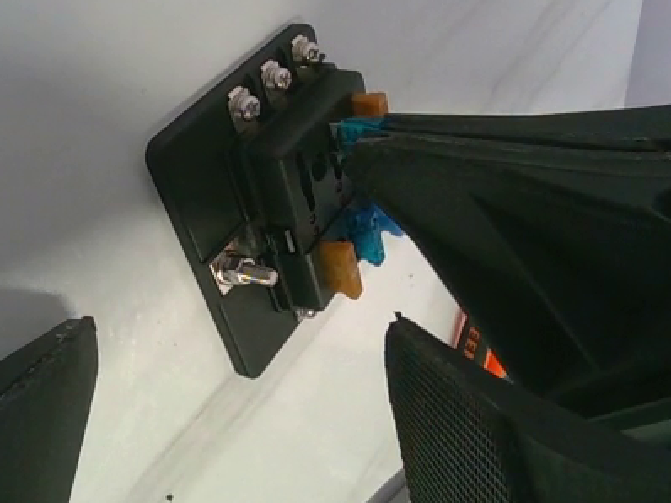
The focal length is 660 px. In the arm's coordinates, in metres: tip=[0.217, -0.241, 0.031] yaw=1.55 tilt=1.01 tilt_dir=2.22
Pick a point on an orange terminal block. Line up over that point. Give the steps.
Orange terminal block: at (338, 259)
Spot straight below the gripper: (137, 298)
Gap right in the picture ~ 0.050 m
Gap up in the picture ~ 0.002 m
Picture right, in the arm's axes = (cos(yaw), sin(yaw)) = (cos(1.55), sin(1.55)) = (0.021, 1.000)
Picture up, in the arm's axes = (-sin(yaw), cos(yaw)) = (-1.000, 0.021)
Move = gap right * picture right + gap up * picture up = 0.050 * (0.021, 1.000) + 0.002 * (-1.000, 0.021) = (-0.001, 0.050) m
Target = tip + move = (0.217, -0.241) + (-0.001, 0.050) = (0.216, -0.191) m
Length of the move = sqrt((-0.001)**2 + 0.050**2) = 0.050 m
Lined up before moving (within 0.02 m)? 0.050 >= 0.02, so no
